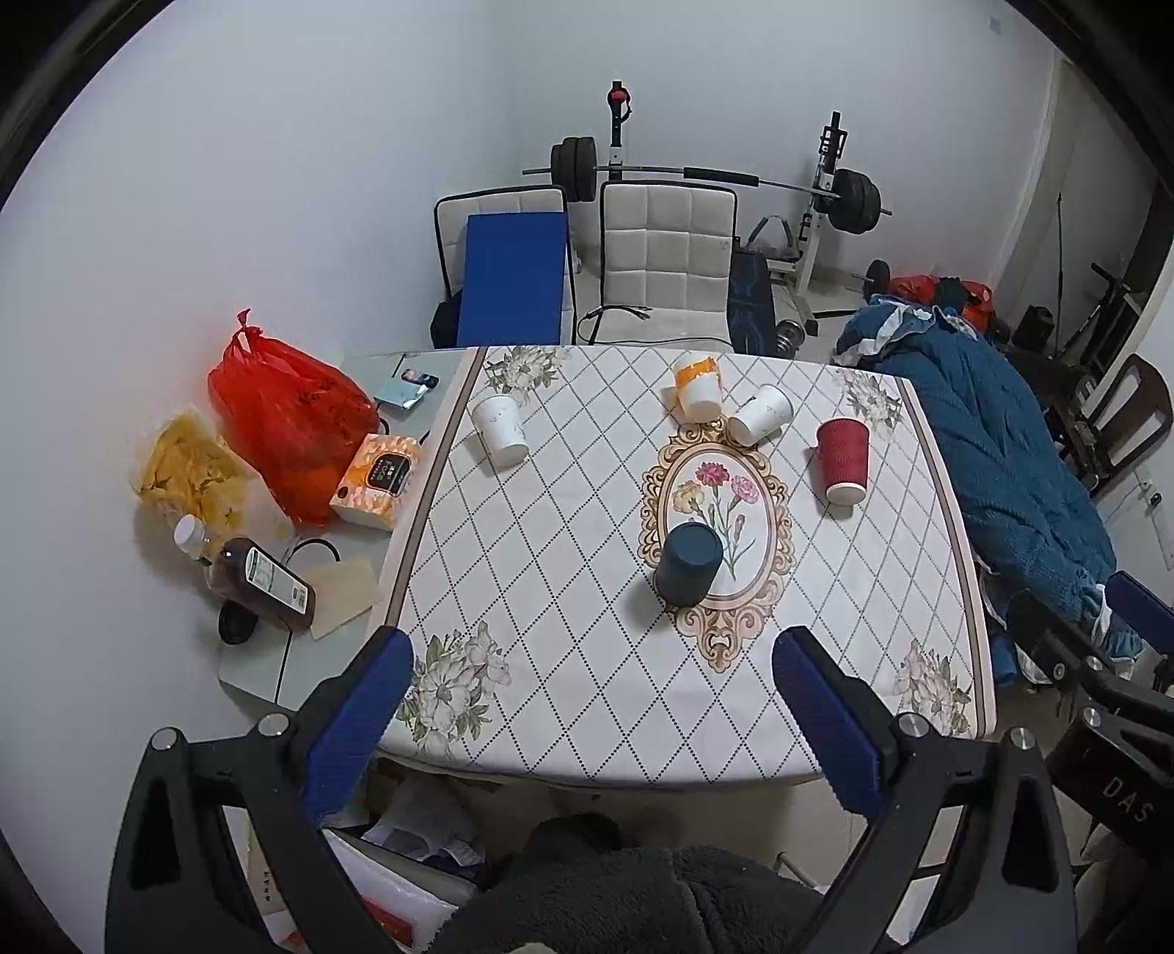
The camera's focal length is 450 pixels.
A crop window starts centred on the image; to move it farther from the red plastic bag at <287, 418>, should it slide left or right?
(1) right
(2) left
1
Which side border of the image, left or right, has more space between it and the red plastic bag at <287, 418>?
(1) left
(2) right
2
